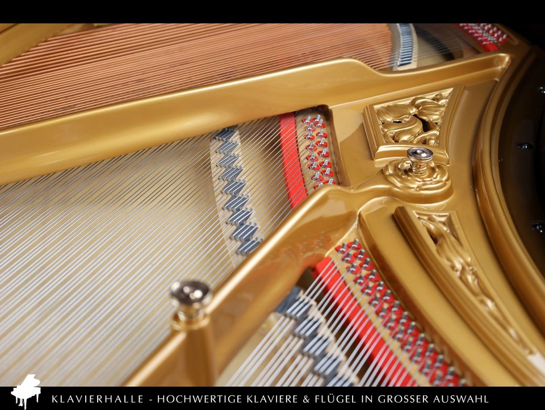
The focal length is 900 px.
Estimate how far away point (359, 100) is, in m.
1.029
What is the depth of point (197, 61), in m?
1.077
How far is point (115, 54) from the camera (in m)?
1.091
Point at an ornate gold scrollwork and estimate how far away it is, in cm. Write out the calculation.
Position in the image: (465, 269)
Endpoints: (426, 213), (526, 353)
Apparent size = sqrt((526 - 426)^2 + (353 - 213)^2) = 172 px
Actual size: about 15.0 cm
Depth = focal length * actual size / apparent size = 900 * 15.0 / 172 = 78.5 cm
